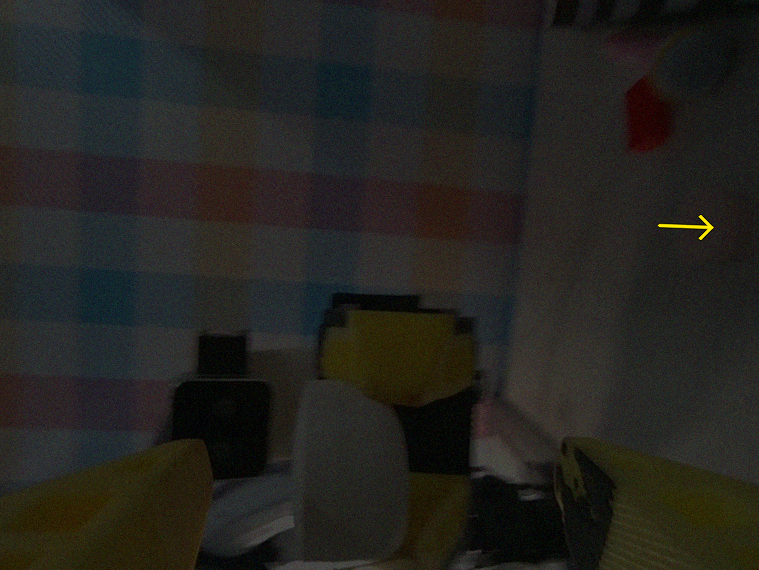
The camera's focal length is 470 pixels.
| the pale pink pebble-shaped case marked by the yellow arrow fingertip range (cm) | 37.1 |
